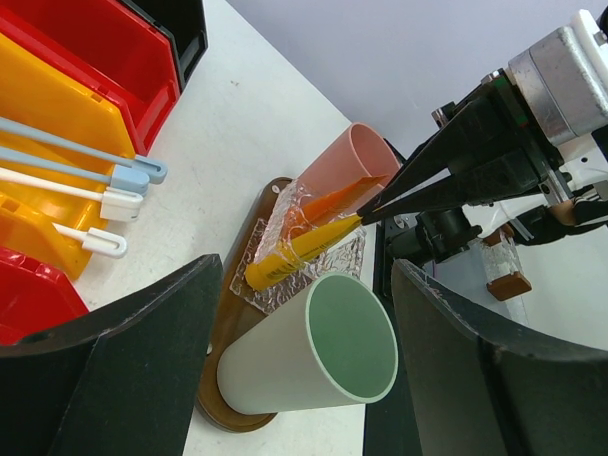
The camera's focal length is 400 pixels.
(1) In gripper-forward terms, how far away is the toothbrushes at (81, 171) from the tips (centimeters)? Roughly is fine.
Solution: 13 centimeters
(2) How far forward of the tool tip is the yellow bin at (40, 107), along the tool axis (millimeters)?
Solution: 169 millimeters
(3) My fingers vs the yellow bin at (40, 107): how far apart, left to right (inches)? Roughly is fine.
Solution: 8 inches left
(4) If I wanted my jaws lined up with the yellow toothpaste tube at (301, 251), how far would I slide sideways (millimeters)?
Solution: 10 millimeters left
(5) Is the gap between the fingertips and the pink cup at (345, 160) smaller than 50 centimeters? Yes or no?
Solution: yes
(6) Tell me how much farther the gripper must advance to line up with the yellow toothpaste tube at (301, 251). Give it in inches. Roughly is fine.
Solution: 4 inches
